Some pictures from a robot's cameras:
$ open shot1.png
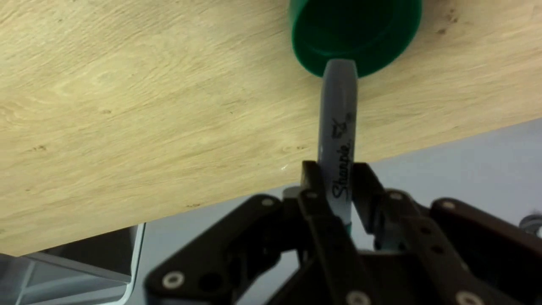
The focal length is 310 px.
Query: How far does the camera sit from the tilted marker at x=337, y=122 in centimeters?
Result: 15.6 cm
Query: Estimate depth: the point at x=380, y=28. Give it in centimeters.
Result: 20.0 cm
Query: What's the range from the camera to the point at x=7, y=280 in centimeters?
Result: 110.1 cm
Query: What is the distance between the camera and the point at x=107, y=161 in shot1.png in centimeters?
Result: 43.6 cm
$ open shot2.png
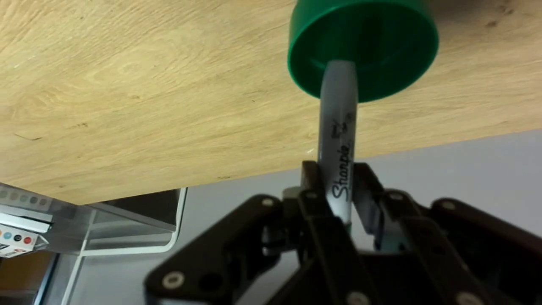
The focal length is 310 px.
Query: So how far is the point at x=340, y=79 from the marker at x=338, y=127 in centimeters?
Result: 2.5 cm
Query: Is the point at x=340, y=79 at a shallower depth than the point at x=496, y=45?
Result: Yes
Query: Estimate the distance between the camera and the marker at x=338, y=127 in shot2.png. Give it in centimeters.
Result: 15.6 cm
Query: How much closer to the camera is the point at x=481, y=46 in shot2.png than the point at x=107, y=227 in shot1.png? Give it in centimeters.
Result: 34.7 cm
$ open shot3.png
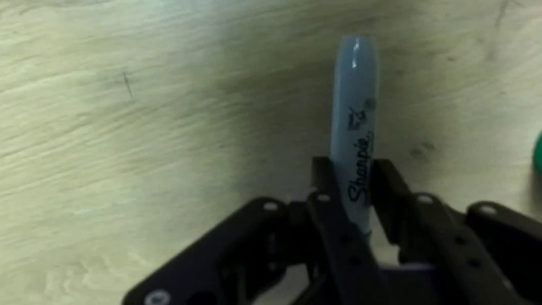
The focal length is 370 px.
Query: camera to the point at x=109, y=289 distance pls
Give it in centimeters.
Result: 27.7 cm
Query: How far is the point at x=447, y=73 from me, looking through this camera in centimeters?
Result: 24.2 cm
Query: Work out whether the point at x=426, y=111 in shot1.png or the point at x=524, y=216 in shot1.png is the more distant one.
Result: The point at x=524, y=216 in shot1.png
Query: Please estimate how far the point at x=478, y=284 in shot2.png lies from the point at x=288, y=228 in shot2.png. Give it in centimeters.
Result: 6.3 cm
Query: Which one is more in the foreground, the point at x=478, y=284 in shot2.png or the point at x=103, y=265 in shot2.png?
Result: The point at x=478, y=284 in shot2.png
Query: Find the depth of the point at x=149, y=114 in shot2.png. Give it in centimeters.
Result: 40.3 cm
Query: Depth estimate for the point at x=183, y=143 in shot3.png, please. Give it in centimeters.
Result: 24.0 cm
